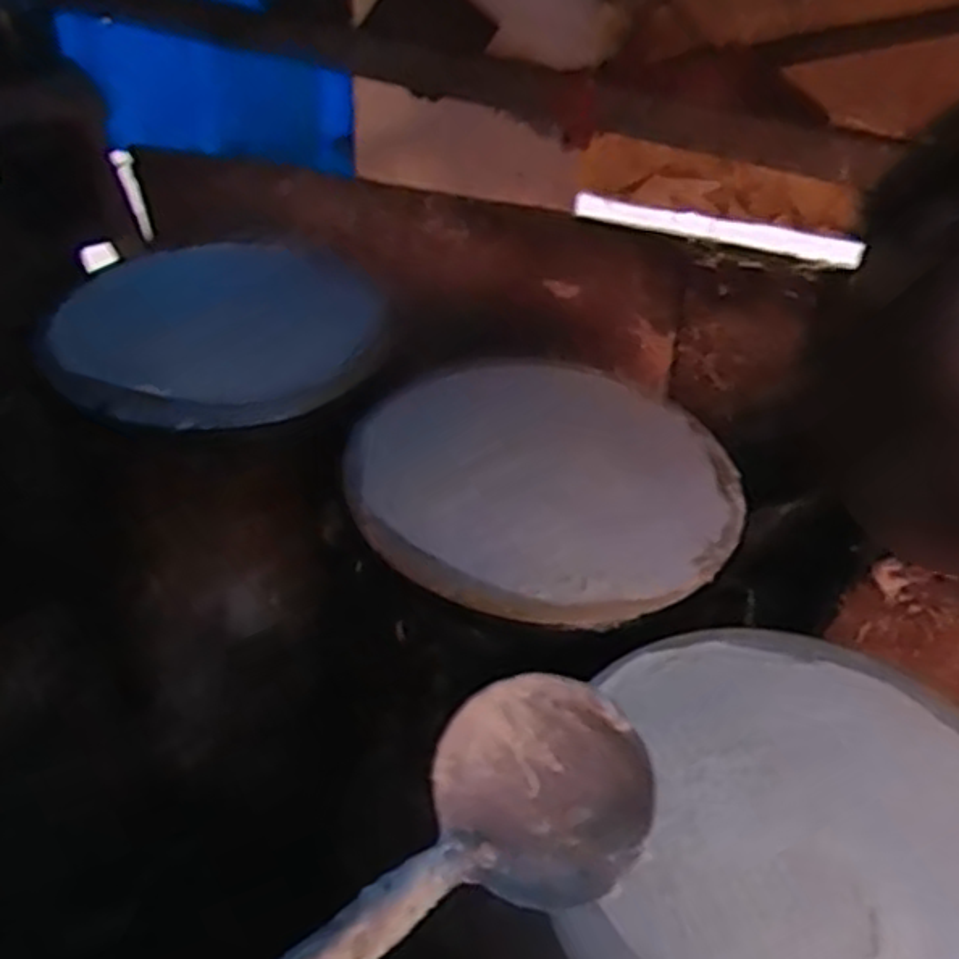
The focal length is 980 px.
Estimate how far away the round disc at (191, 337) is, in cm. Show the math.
Endpoints: (38, 342), (385, 340)
Real size ≈ 38.1 cm
Size in pixels = √((385 − 38)² + (342 − 340)²) = 347 px
Distance from the camera = focal length × real size ÷ size in pixels = 980 × 38.1 ÷ 347 = 107.6 cm
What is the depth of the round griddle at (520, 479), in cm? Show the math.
Endpoints: (345, 449), (740, 535)
Real size ≈ 38.7 cm
Size in pixels = √((740 − 345)² + (535 − 449)²) = 404 px
Distance from the camera = focal length × real size ÷ size in pixels = 980 × 38.7 ÷ 404 = 93.9 cm
